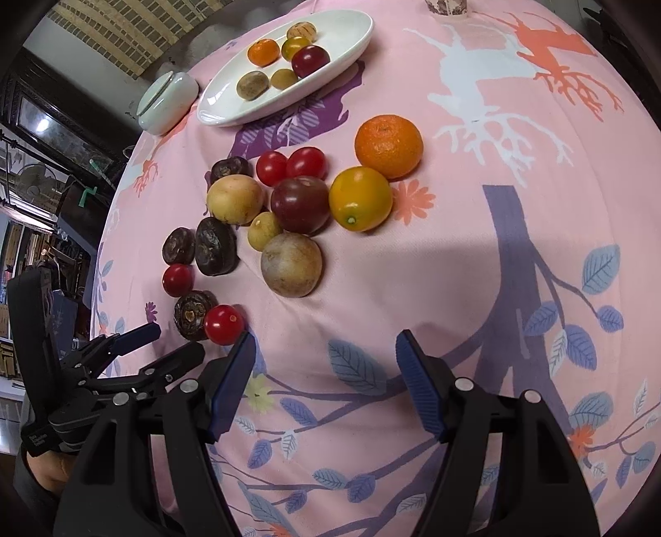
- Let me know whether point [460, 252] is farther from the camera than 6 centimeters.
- yes
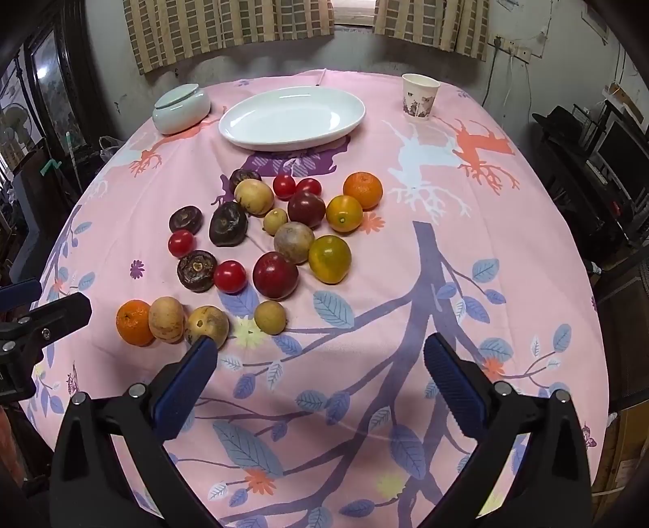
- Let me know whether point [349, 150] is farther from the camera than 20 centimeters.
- yes
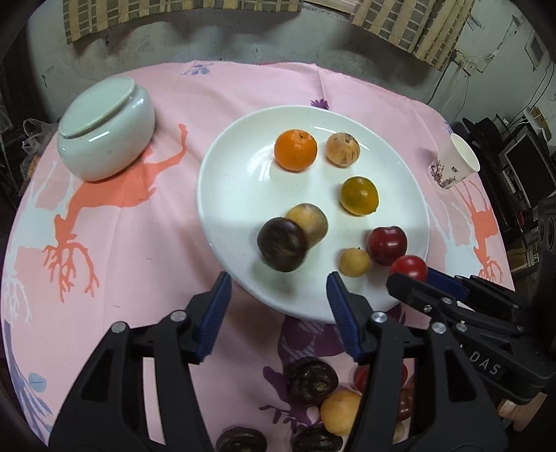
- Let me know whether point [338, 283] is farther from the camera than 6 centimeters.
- yes
